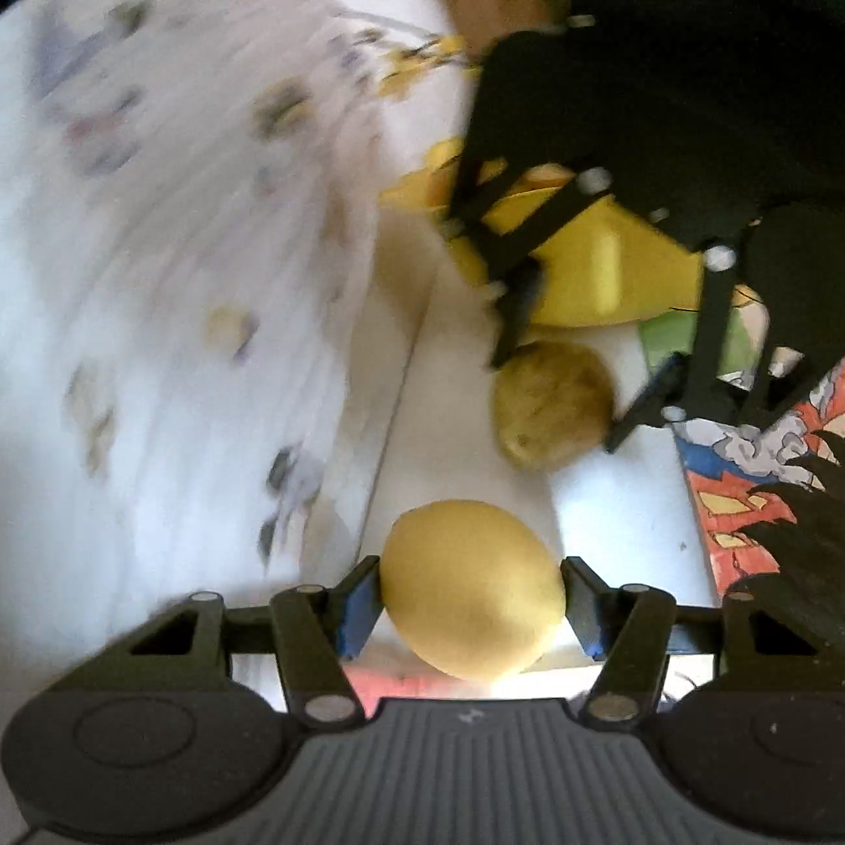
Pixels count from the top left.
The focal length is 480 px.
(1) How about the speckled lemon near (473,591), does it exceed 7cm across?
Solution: No
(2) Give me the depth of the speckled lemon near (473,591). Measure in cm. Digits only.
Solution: 12.2
